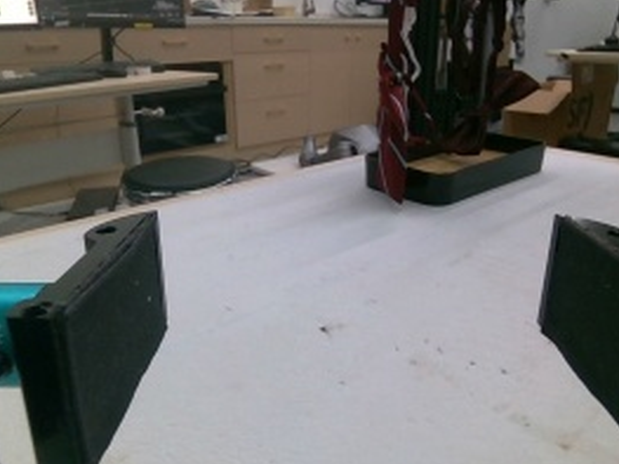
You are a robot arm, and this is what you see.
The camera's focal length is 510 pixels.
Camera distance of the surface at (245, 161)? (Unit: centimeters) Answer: It's 300.9 centimeters away.
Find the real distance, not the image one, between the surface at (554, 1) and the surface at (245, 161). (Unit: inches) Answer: It comes to 103.1 inches.
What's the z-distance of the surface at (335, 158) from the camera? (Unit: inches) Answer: Close to 102.3 inches.
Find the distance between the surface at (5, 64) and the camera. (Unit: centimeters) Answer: Maybe 213.4 centimeters.
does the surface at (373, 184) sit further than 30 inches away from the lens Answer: no
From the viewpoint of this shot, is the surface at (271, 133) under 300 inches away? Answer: yes
